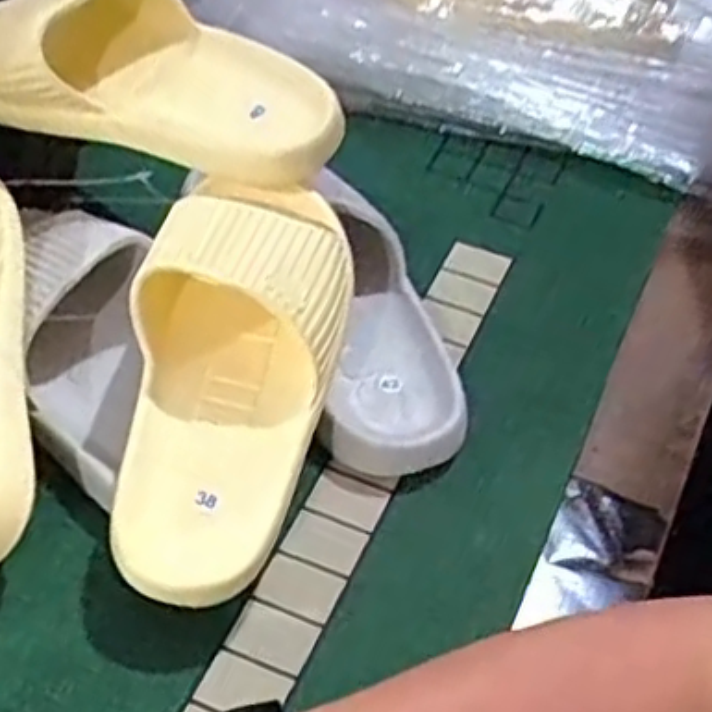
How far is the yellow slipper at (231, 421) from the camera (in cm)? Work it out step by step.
Edges: (252, 189), (209, 607)
Physical span across the line of sight ≈ 21.2 cm
Span in pixels = √((252 − 209)² + (607 − 189)²) = 420 px
Focal length ≈ 1050 px
Distance from the camera = focal length × physical span ÷ span in pixels = 1050 × 21.2 ÷ 420 = 53.0 cm
